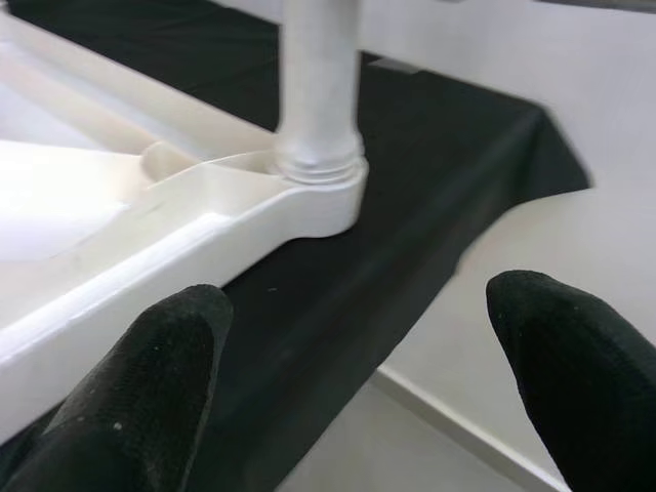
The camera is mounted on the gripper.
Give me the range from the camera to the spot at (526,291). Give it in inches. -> 3.5 in, roughly.
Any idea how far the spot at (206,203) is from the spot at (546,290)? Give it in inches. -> I'd say 7.4 in.
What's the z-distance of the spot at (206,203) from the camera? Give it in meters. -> I'd estimate 0.231 m.
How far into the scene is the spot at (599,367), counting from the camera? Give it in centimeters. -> Its depth is about 6.5 cm.
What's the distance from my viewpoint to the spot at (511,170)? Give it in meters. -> The depth is 0.421 m.
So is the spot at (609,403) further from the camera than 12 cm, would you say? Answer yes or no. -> No
